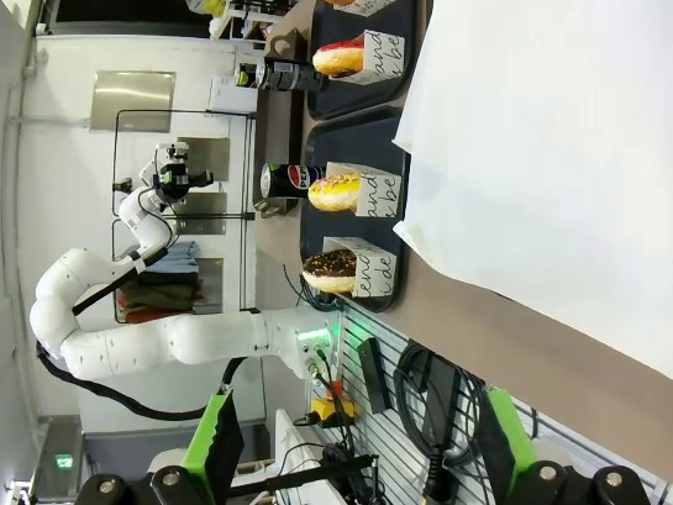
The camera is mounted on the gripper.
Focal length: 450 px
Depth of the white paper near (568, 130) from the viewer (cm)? 29.9
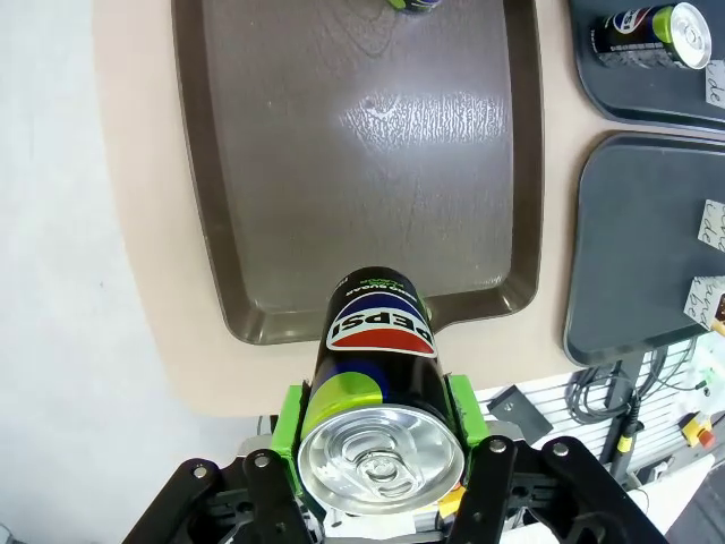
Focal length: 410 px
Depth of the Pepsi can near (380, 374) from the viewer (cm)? 12.7
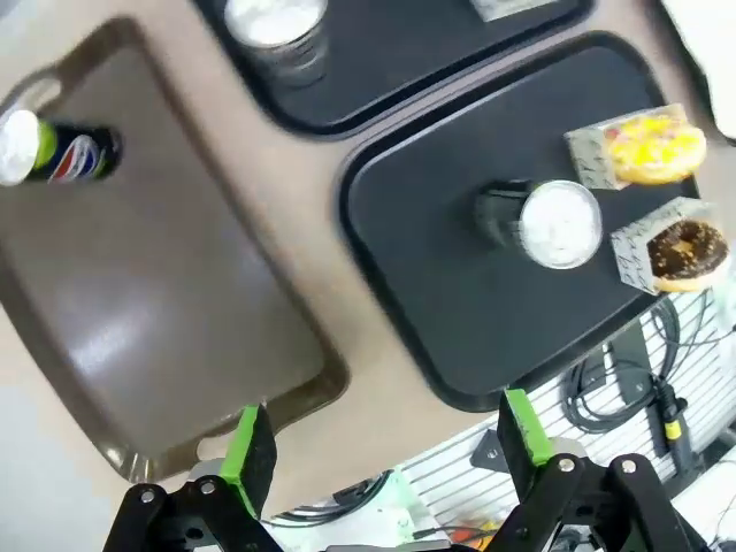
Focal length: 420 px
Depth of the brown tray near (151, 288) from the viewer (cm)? 33.2
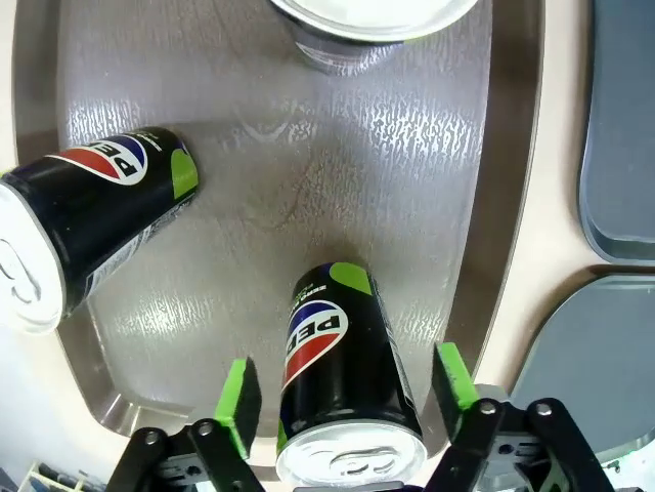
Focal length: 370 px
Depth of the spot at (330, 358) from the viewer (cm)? 13.2
